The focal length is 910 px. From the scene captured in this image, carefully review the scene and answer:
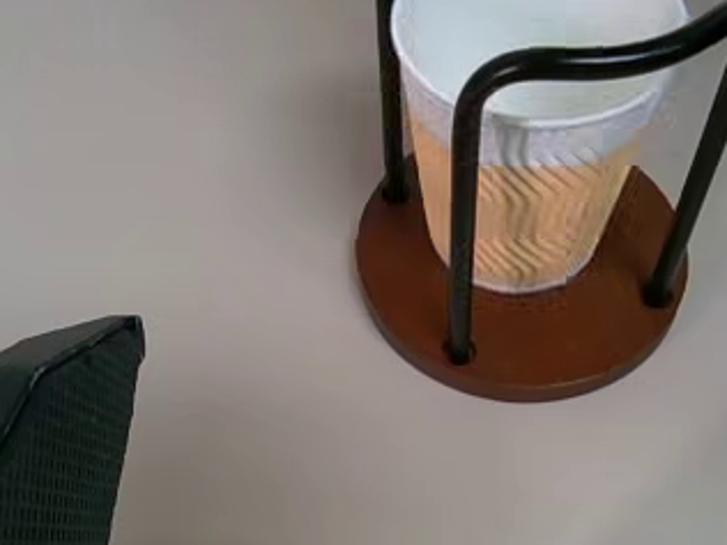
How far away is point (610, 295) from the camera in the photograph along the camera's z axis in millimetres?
280

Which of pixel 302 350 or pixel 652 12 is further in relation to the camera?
pixel 302 350

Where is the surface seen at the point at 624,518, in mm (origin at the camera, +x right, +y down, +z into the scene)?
(72, 68, 249)

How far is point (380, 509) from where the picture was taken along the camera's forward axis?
0.25 metres

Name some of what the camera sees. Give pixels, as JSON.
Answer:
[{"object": "wire cup holder", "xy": [523, 325]}]

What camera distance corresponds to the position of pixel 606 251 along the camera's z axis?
28.8 centimetres

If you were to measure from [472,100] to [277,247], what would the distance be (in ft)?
0.42

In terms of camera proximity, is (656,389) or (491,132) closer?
(491,132)

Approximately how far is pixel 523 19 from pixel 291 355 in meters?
0.12

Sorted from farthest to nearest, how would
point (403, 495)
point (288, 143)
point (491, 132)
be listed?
1. point (288, 143)
2. point (403, 495)
3. point (491, 132)

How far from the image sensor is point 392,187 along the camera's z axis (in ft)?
0.98

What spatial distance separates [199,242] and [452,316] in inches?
4.01

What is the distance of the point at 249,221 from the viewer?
314mm

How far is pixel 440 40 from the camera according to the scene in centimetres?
24.4

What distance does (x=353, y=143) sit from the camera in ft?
1.09

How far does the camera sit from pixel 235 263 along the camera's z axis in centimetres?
30.5

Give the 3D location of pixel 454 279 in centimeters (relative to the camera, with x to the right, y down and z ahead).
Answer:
(2.4, 0.2, 24.0)

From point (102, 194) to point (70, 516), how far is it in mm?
260
